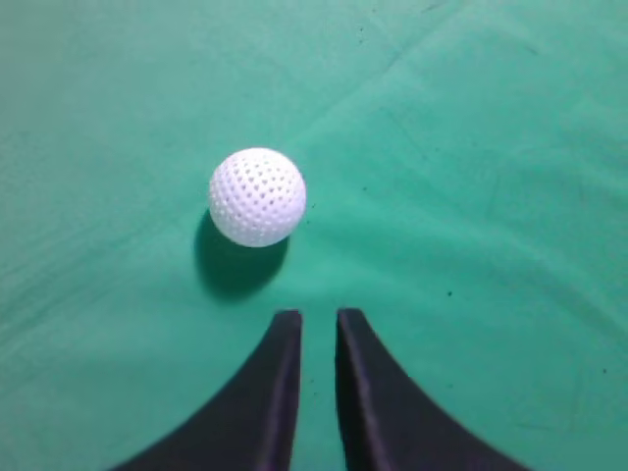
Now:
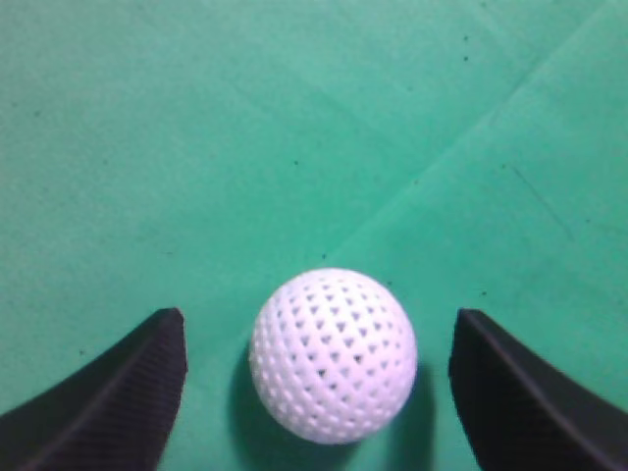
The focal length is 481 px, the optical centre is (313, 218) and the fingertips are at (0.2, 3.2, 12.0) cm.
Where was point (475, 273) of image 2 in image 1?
[360, 175]
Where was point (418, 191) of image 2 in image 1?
[326, 122]
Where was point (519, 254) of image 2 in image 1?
[390, 166]
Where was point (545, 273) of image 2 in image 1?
[407, 179]
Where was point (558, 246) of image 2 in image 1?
[416, 163]
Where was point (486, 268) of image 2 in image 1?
[367, 173]
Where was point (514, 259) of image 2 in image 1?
[386, 169]
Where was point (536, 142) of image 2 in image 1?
[404, 97]
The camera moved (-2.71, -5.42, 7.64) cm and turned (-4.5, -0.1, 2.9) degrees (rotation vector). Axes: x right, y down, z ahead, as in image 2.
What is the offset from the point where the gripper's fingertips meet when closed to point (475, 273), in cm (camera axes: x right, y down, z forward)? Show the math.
Same point in image 1: (360, 175)
Lens distortion: small
Without the rotation = (360, 175) rotated by (4.5, 0.1, -2.9) degrees = (358, 134)
Disparity in y = 134 − 273 = -139 px
Pixels from centre = 134 − 218 = -84 px
Depth = (focal length × move down − pixels from centre × move ahead) / disparity = (481 × (-5.42) − (-84) × 7.64) / (-139) = (-2607.02 − (-641.76)) / (-139) = -1965.26 / (-139) = 14.1 cm
Right of the camera = (x − centre x) × depth / focal length = (475 − 313) × 14.1 / 481 = 4.7 cm
Down from the camera = (y − centre y) × depth / focal length = (273 − 218) × 14.1 / 481 = 1.6 cm
Offset = (right, down, depth) − fingertips = (4.7, 1.6, 14.1) − (0.2, 3.2, 12.0) = (4.5, -1.6, 2.1) cm
Would the fingertips close on that exact spot? no
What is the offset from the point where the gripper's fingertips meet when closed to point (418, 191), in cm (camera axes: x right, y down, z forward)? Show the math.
Same point in image 1: (326, 122)
Lens distortion: small
Without the rotation = (326, 122) rotated by (4.5, 0.1, -2.9) degrees = (321, 81)
Disparity in y = 81 − 191 = -110 px
Pixels from centre = 81 − 218 = -137 px
Depth = (focal length × move down − pixels from centre × move ahead) / disparity = (481 × (-5.42) − (-137) × 7.64) / (-110) = (-2607.02 − (-1046.68)) / (-110) = -1560.34 / (-110) = 14.2 cm
Right of the camera = (x − centre x) × depth / focal length = (418 − 313) × 14.2 / 481 = 3.1 cm
Down from the camera = (y − centre y) × depth / focal length = (191 − 218) × 14.2 / 481 = -0.8 cm
Offset = (right, down, depth) − fingertips = (3.1, -0.8, 14.2) − (0.2, 3.2, 12.0) = (2.9, -4.0, 2.2) cm
Would the fingertips close on that exact spot? no
